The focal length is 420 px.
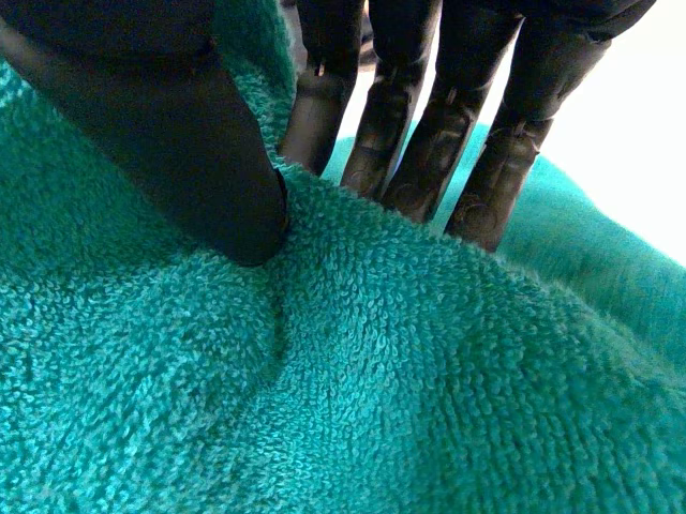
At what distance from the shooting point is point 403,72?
137 millimetres

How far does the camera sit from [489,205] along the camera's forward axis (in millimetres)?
121

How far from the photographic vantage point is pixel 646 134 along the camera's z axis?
274 millimetres

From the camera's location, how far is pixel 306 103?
0.436 ft

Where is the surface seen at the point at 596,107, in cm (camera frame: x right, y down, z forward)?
(20.0, -11.3, 32.5)

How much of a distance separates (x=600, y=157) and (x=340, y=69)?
19.7 centimetres

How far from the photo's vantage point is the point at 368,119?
13.6 cm

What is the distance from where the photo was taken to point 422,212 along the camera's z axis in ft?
0.415

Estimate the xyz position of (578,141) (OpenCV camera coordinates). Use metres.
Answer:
(0.158, -0.074, 0.277)

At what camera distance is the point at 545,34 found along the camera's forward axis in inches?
3.92

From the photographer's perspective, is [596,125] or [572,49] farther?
[596,125]

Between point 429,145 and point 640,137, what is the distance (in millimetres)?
224

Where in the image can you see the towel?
[376,386]

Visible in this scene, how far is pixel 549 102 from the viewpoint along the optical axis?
0.115 meters

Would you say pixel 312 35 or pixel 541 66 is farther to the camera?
pixel 312 35

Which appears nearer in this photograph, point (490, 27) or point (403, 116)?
point (490, 27)

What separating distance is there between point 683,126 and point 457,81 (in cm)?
24.8

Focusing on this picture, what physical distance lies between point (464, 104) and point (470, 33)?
0.023m
